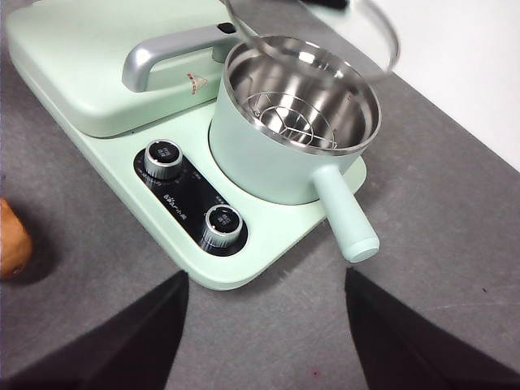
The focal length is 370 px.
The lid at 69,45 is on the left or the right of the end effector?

left

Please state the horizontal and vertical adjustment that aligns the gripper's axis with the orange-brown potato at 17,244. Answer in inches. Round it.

8 inches left and 3 inches down

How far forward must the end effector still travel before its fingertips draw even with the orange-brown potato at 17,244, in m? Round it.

around 0.15 metres

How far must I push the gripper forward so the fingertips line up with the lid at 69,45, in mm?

around 281 millimetres

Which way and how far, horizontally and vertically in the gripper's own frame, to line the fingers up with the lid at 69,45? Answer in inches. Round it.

8 inches left and 3 inches up

